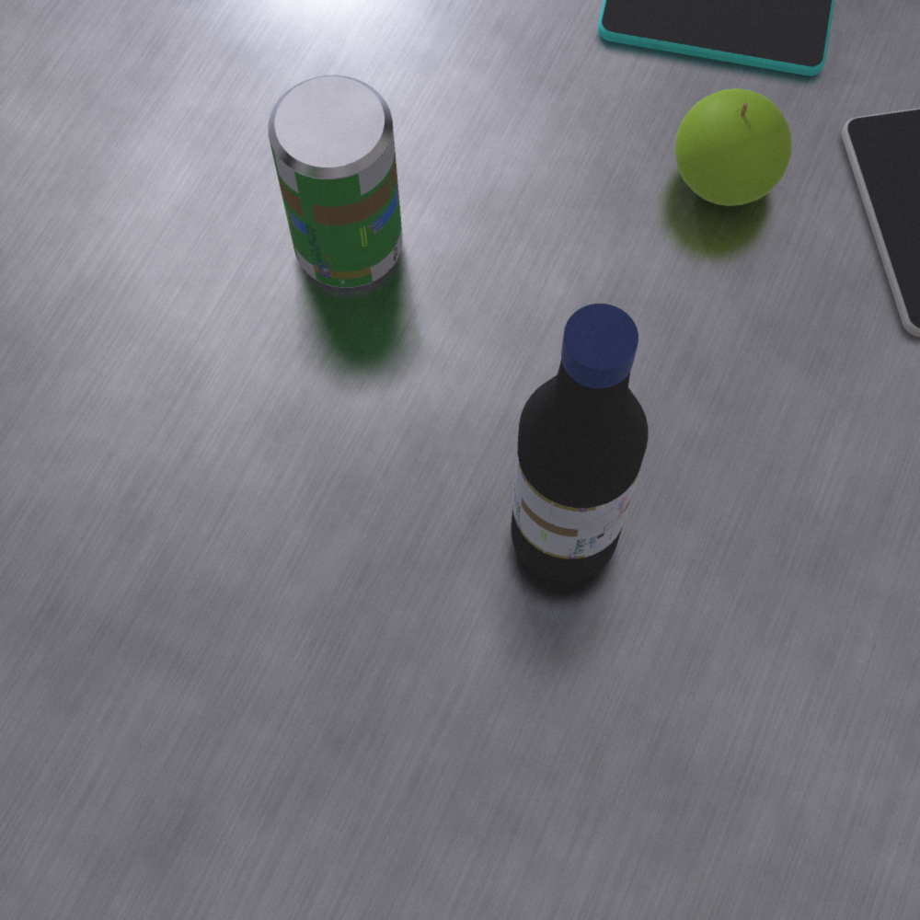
Please report the distance between the lens and the bottle located at <580, 450>.
a: 605mm
b: 892mm
a

What distance is there between the bottle located at <580, 450> and the can located at <338, 178>?
a: 214mm
b: 110mm
a

Camera-wise, the surface at <255, 264> or the can located at <338, 178>, which is closer?
a: the can located at <338, 178>
b: the surface at <255, 264>
a

Depth-wise, the surface at <371, 202> or the surface at <212, 146>: which comes first?
a: the surface at <371, 202>
b: the surface at <212, 146>
a

What's the distance to the surface at <873, 217> from the camera position?
a: 831mm
b: 572mm
c: 394mm
a

i need the depth for the surface at <595, 510>
a: 405mm
b: 650mm
b

